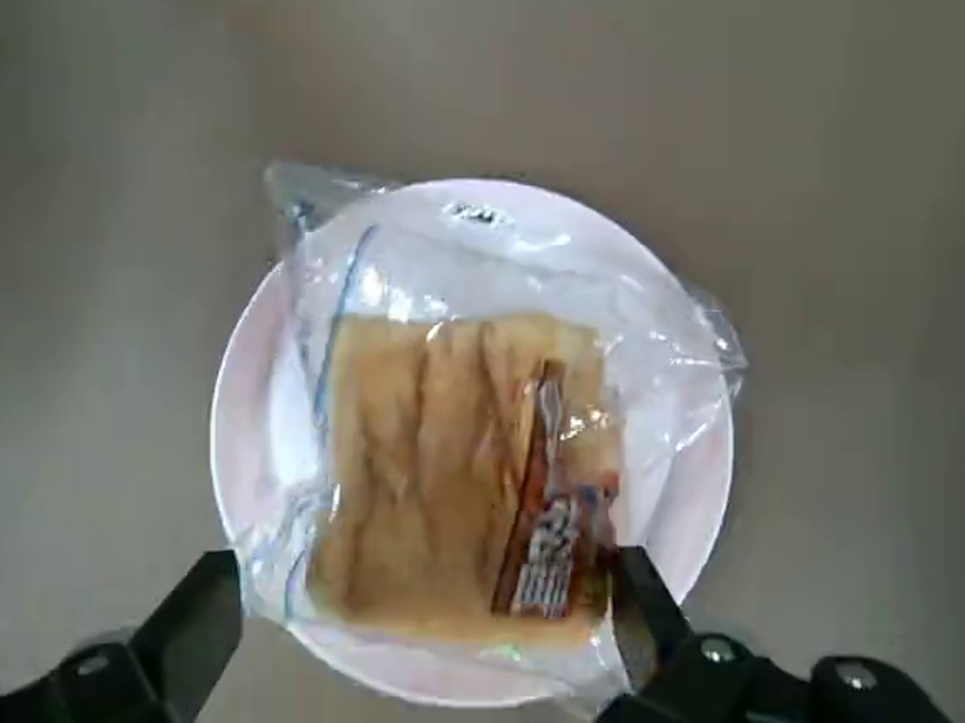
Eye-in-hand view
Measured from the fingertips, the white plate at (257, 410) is 11.4 cm away.
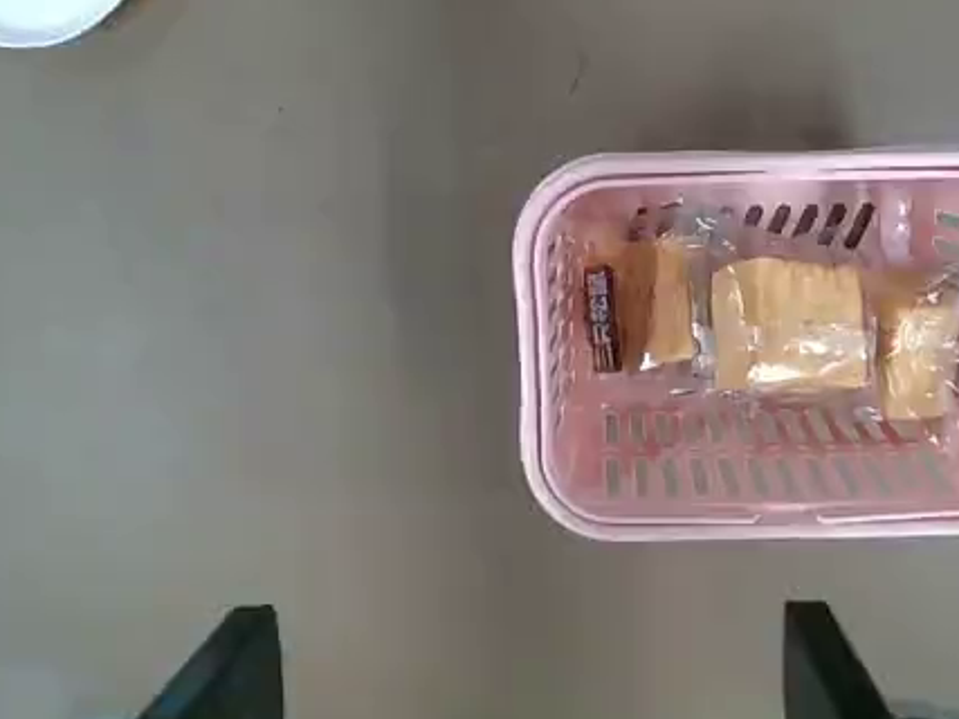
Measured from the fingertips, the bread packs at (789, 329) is 33.2 cm away.
